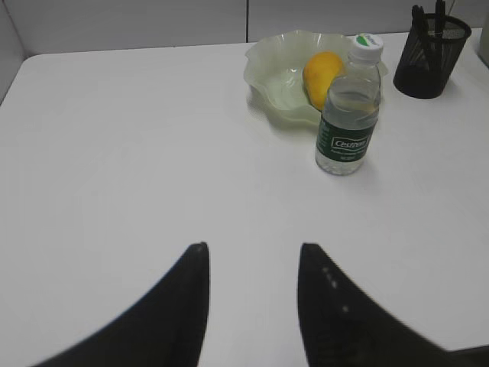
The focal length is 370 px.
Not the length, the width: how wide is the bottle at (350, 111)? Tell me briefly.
Just about 58 millimeters.

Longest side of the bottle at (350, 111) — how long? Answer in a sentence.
My estimate is 169 millimeters.

